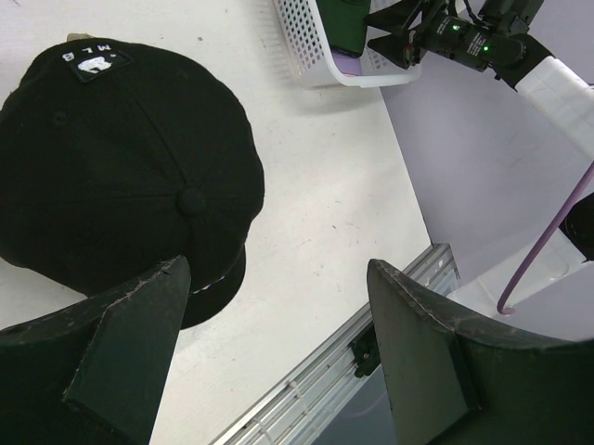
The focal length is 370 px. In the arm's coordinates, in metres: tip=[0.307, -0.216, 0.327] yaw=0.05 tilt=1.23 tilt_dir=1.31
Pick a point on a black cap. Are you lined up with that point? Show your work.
Black cap: at (131, 166)
Where the gripper would land if lowered vertically: (94, 291)
Error right in the picture ≈ -0.040 m (as if seen from straight overhead; perspective puts the point's pixel right of the landing spot)
Error up in the picture ≈ 0.056 m
Picture right, in the arm's axes = (cos(yaw), sin(yaw)) = (cos(0.05), sin(0.05)) = (0.999, 0.050)
Picture up, in the arm's axes = (-sin(yaw), cos(yaw)) = (-0.050, 0.999)
Move = error right × picture right + error up × picture up = -0.040 × (0.999, 0.050) + 0.056 × (-0.050, 0.999) = (-0.043, 0.054) m
New position = tip + move = (0.307, -0.216) + (-0.043, 0.054) = (0.264, -0.162) m
Length of the move = √((-0.043)² + 0.054²) = 0.069 m
Lined up (within 0.02 m)? 0.069 ≥ 0.02, so no
